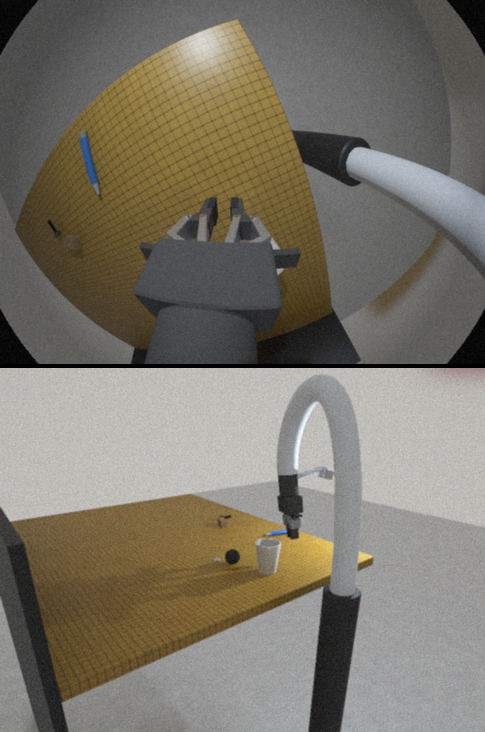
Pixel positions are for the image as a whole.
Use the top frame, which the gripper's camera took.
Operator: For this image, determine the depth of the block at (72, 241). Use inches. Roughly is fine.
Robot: Roughly 9 inches from the viewpoint.
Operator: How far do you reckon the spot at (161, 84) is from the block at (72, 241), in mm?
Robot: 389 millimeters
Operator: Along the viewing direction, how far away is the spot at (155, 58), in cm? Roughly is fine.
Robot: Approximately 18 centimeters.
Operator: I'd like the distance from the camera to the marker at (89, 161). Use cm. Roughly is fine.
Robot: Depth: 20 centimeters.
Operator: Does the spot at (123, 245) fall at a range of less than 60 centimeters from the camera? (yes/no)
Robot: Yes.
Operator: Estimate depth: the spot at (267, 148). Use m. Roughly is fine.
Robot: I'd say 0.25 meters.
